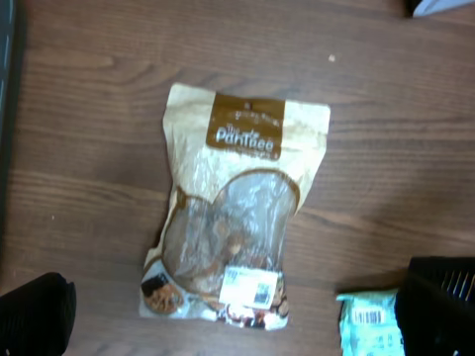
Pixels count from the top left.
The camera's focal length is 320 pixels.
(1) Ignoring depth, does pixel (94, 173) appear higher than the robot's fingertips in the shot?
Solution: Yes.
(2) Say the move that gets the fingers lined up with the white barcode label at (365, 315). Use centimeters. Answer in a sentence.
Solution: Aligning the claw with the white barcode label at (365, 315) in the gripper's own frame takes 13.7 cm to the right and 18.7 cm down.
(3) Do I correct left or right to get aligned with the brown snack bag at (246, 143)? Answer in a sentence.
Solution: Measured against the claw, the brown snack bag lies right.
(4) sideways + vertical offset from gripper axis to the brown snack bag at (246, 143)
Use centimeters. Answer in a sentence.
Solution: To center the brown snack bag at (246, 143) on the tool axis, the gripper moves 1.8 cm to the right and 2.9 cm down.
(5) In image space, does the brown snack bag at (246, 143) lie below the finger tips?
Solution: No.
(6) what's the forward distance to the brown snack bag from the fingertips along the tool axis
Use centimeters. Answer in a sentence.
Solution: The approach depth from the fingertips to the brown snack bag is about 21.0 cm.
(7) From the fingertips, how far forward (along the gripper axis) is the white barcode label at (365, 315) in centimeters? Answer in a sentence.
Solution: To be level with the white barcode label at (365, 315), the gripper must still advance 15.3 cm.
